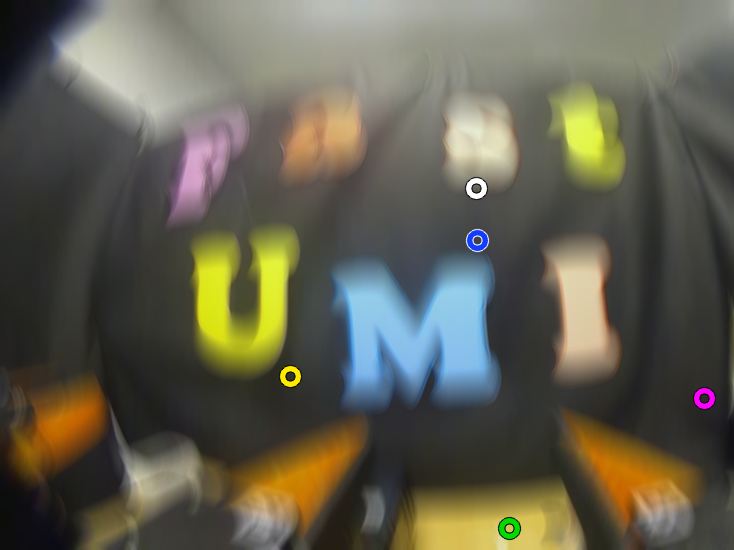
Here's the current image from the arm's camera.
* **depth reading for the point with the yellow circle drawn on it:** 71.6 centimeters
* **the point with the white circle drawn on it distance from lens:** 70.7 centimeters
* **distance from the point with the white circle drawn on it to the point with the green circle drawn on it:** 83.9 centimeters
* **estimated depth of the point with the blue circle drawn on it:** 68.5 centimeters
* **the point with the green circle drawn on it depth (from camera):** 44.9 centimeters
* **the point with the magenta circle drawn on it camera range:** 42.0 centimeters
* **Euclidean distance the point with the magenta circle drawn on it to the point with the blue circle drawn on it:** 69.6 centimeters
